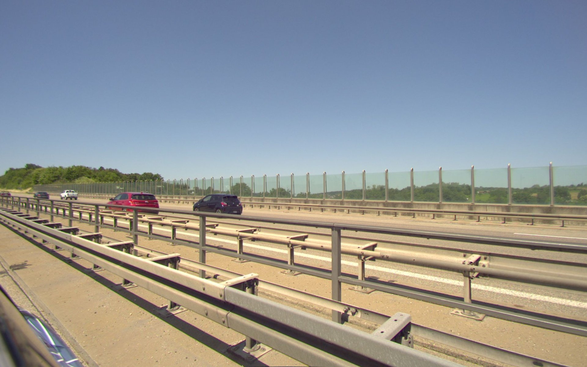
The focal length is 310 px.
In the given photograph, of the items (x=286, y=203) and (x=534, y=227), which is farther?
(x=286, y=203)

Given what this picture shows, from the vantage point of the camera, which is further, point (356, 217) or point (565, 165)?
point (356, 217)

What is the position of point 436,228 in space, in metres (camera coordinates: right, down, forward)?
(7.58, 2.30, 15.70)

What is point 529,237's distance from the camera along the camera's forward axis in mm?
12387

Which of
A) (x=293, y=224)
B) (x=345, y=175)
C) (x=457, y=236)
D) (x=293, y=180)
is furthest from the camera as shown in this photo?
(x=293, y=180)

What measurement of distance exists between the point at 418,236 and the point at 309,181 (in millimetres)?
18214

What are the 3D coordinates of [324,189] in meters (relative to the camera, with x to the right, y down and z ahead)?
(3.30, 0.64, 28.15)

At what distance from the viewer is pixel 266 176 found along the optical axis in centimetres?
3341

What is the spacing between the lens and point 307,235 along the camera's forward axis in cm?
1138

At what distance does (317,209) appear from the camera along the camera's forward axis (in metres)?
28.4

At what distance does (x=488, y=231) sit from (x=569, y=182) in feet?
22.3

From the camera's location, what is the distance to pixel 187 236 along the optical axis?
10245 millimetres

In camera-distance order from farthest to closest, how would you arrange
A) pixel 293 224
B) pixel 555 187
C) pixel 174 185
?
pixel 174 185
pixel 555 187
pixel 293 224

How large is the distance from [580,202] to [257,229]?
18.1 metres

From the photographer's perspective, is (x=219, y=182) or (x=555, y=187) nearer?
(x=555, y=187)

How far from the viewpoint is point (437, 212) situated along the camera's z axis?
67.0 feet

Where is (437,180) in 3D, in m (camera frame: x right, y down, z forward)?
(10.53, -0.11, 21.56)

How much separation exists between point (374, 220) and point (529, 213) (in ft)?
29.3

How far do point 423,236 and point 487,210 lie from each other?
417 inches

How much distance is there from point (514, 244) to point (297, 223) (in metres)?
9.97

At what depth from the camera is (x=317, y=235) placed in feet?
37.6

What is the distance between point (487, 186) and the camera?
19.7m

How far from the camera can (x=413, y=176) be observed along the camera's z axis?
22.8 metres
